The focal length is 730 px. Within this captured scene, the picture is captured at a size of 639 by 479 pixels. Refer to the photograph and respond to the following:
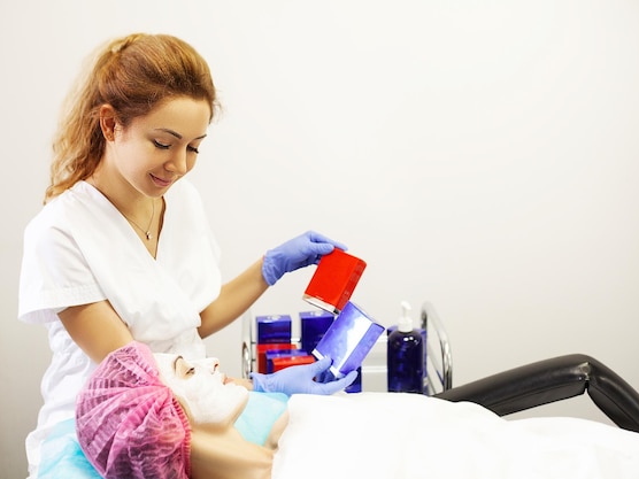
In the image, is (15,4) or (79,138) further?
(15,4)

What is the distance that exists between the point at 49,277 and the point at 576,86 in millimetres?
1676

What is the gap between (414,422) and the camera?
4.30 feet

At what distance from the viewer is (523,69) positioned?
2251mm

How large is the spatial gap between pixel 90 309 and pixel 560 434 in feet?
2.96

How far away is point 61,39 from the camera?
84.0 inches

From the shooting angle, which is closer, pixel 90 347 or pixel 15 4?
pixel 90 347

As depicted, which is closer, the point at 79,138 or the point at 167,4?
the point at 79,138

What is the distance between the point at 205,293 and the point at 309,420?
1.48ft

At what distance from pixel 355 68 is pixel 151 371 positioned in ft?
4.40

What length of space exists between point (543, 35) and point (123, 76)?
1391 mm

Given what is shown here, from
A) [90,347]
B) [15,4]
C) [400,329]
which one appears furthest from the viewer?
[15,4]

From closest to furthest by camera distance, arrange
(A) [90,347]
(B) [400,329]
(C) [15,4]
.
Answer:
(A) [90,347] → (B) [400,329] → (C) [15,4]

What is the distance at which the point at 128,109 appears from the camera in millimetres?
1380

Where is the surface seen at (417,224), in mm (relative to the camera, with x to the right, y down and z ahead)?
(312, -47, 2318)

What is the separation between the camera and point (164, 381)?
3.84 feet

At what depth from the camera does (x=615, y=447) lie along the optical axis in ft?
4.05

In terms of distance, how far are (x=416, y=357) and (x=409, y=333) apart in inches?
2.3

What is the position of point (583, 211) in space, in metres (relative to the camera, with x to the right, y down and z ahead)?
(0.84, -0.09, 2.35)

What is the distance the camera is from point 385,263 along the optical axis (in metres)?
2.34

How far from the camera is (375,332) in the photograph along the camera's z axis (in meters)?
1.43

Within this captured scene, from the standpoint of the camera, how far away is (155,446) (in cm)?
107

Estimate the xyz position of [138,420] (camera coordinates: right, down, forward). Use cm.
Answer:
(-27, 27, 107)
